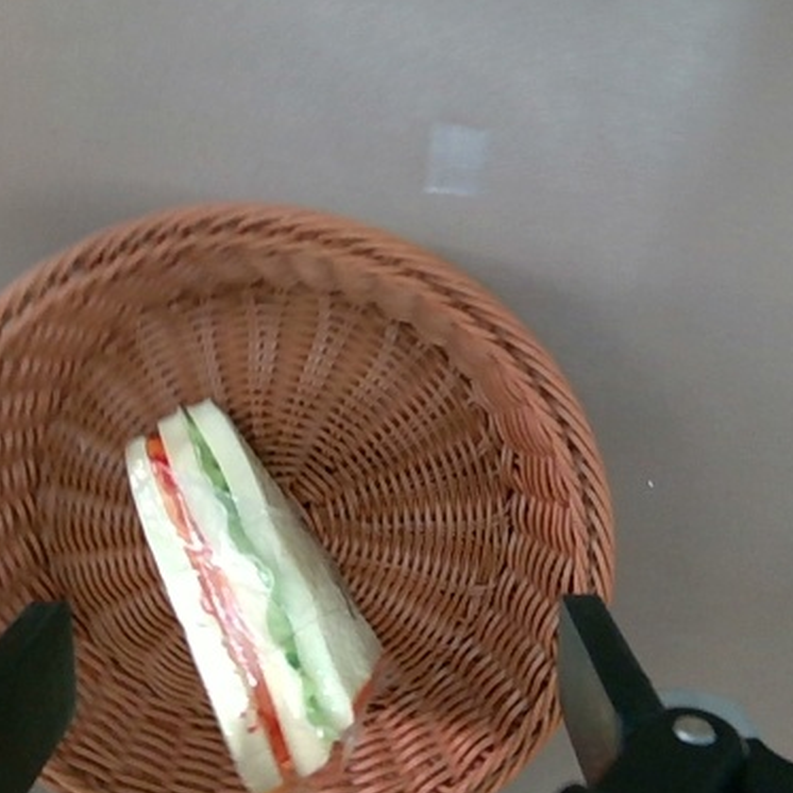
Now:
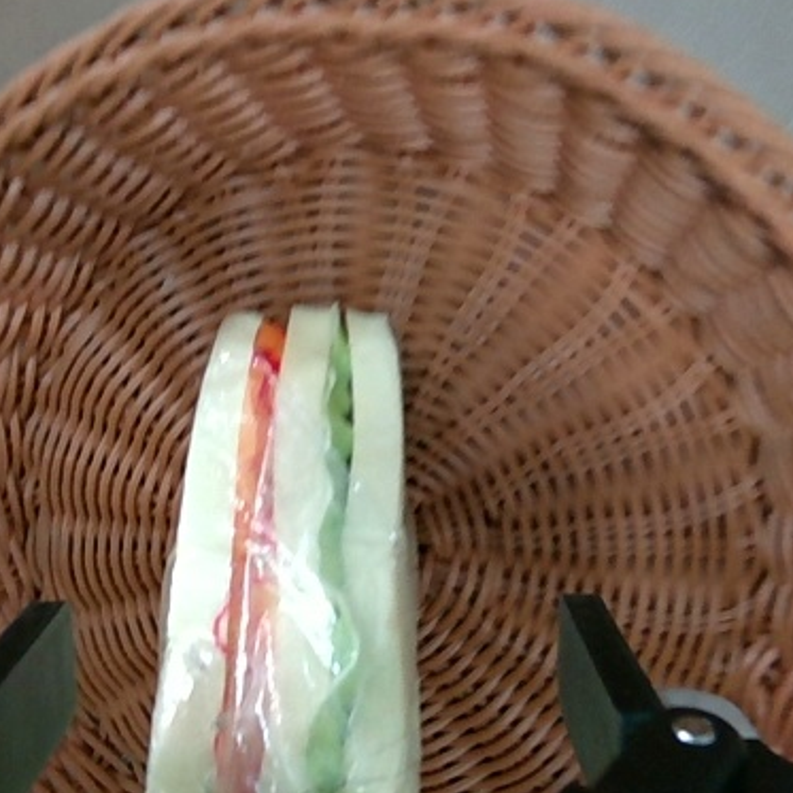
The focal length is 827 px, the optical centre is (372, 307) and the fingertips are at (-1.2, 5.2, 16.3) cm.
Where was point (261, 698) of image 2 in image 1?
[238, 621]
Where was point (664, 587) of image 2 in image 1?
[458, 506]
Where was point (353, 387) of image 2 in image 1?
[210, 448]
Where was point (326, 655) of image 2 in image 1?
[259, 586]
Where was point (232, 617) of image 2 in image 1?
[208, 597]
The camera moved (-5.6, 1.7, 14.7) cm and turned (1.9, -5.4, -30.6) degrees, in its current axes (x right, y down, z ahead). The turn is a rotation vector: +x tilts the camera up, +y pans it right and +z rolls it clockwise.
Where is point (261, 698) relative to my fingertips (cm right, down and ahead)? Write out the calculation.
Same point in image 1: (238, 621)
Lens distortion: small
Corrected for the turn = (238, 621) rotated by (-1.9, 5.4, 30.6) degrees = (166, 554)
Disparity in y = 554 − 698 = -144 px
Pixels from centre = 554 − 307 = 247 px
Depth = (focal length × move down − pixels from centre × move ahead) / disparity = (827 × 1.7 − 247 × 14.7) / (-144) = (1405.9 − 3630.9) / (-144) = -2225 / (-144) = 15.5 cm
Right of the camera = (x − centre x) × depth / focal length = (261 − 372) × 15.5 / 827 = -2.1 cm
Down from the camera = (y − centre y) × depth / focal length = (698 − 307) × 15.5 / 827 = 7.3 cm
From the fingertips = (right, down, depth) − fingertips = (-2.1, 7.3, 15.5) − (-1.2, 5.2, 16.3) = (-0.9, 2.1, -0.8) cm
Would closing now pinch that exact spot? no
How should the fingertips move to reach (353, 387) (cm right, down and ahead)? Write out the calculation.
Same point in image 1: (210, 448)
Lens distortion: small
Corrected for the turn = (210, 448) rotated by (-1.9, 5.4, 30.6) degrees = (230, 392)
Disparity in x = 230 − 353 = -123 px
Pixels from centre = 230 − 372 = -142 px
Depth = (focal length × move right − pixels from centre × move ahead) / disparity = (827 × (-5.6) − (-142) × 14.7) / (-123) = (-4631.2 − (-2087.4)) / (-123) = -2543.8 / (-123) = 20.7 cm
Right of the camera = (x − centre x) × depth / focal length = (353 − 372) × 20.7 / 827 = -0.5 cm
Down from the camera = (y − centre y) × depth / focal length = (387 − 307) × 20.7 / 827 = 2.0 cm
From the fingertips = (right, down, depth) − fingertips = (-0.5, 2.0, 20.7) − (-1.2, 5.2, 16.3) = (0.7, -3.2, 4.4) cm
Would closing now pinch that exact spot? no
